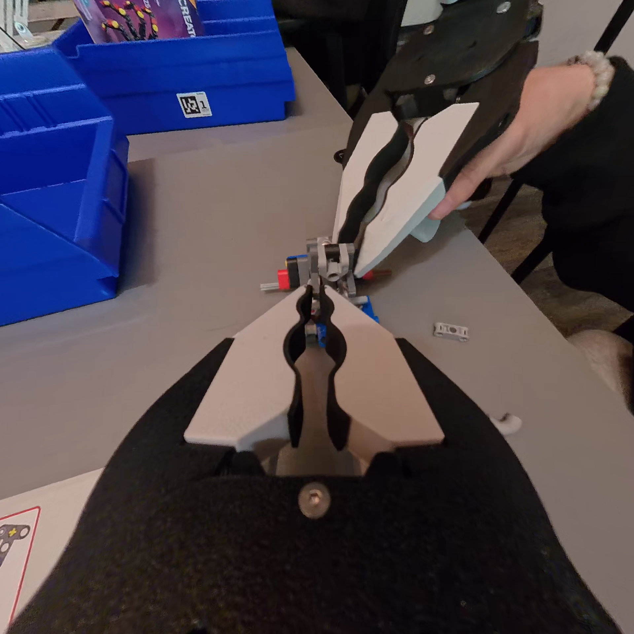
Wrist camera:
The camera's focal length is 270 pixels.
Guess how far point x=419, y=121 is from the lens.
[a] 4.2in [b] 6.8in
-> [b] 6.8in
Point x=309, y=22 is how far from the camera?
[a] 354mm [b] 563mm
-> [b] 563mm
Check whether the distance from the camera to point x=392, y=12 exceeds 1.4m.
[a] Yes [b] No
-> [b] No
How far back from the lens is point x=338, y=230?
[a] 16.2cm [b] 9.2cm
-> [a] 16.2cm
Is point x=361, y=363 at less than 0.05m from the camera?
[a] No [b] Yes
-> [a] No
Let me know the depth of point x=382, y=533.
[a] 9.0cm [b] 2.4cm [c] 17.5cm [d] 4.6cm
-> [d] 4.6cm
